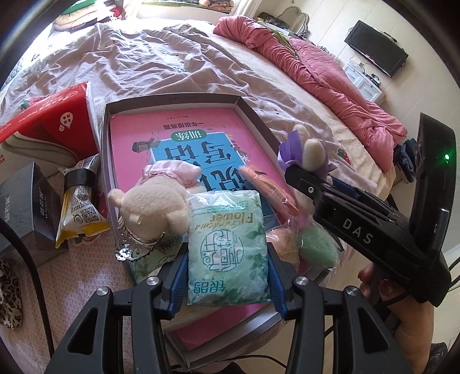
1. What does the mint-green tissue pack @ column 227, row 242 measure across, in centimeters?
Around 4.6 cm, I'd say.
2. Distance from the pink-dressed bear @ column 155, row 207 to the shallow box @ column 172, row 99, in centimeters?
Approximately 20.5 cm.
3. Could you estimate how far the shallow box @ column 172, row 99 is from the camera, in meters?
It's 0.224 m away.
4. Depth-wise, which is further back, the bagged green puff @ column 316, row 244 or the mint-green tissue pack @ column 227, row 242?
Probably the bagged green puff.
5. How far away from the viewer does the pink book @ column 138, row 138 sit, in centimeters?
19.2 cm from the camera.
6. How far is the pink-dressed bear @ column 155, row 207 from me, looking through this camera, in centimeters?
Roughly 9.7 cm.
